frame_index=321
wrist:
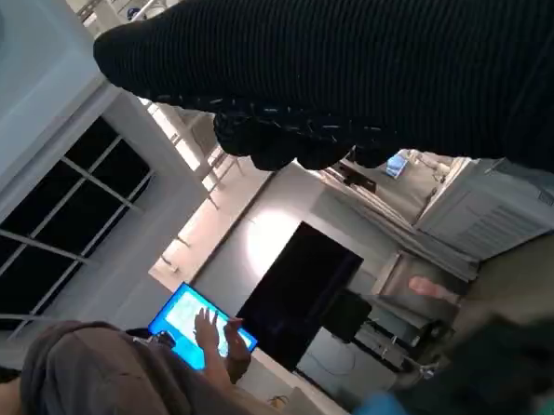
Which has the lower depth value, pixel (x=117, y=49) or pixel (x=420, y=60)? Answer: Pixel (x=420, y=60), by the look of it.
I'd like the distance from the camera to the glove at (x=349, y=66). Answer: Roughly 6.3 centimetres from the viewpoint.
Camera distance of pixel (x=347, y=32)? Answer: Pixel (x=347, y=32) sits about 6.2 centimetres away.
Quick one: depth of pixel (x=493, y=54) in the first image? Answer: It's roughly 5.4 centimetres from the lens.
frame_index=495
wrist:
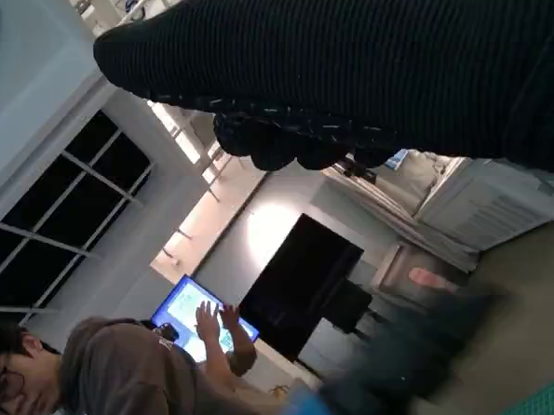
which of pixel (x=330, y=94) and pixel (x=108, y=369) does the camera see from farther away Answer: It would be pixel (x=108, y=369).
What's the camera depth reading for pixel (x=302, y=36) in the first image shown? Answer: I'd estimate 6.5 centimetres.
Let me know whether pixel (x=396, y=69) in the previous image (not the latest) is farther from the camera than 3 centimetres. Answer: Yes
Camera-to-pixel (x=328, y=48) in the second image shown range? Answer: Roughly 6.2 centimetres.
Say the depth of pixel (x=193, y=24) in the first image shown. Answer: Approximately 7.4 centimetres.
